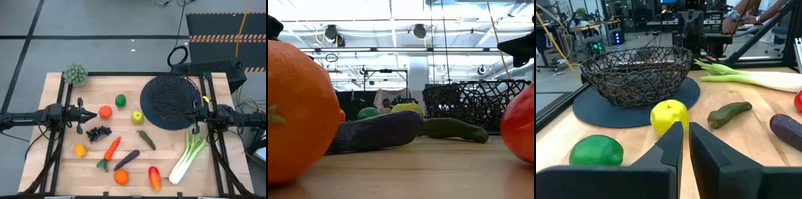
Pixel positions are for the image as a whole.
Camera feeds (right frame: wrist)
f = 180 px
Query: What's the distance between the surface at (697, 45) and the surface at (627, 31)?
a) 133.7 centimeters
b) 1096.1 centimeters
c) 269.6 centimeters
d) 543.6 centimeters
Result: d) 543.6 centimeters
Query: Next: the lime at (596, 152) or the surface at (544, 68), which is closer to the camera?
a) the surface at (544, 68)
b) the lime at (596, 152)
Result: b) the lime at (596, 152)
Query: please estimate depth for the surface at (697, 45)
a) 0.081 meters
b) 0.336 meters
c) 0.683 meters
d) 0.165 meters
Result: c) 0.683 meters
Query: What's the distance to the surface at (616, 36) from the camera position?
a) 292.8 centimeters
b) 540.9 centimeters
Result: b) 540.9 centimeters
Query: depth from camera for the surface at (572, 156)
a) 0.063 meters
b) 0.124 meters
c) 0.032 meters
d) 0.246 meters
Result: d) 0.246 meters
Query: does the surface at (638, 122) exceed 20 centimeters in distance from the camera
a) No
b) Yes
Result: b) Yes
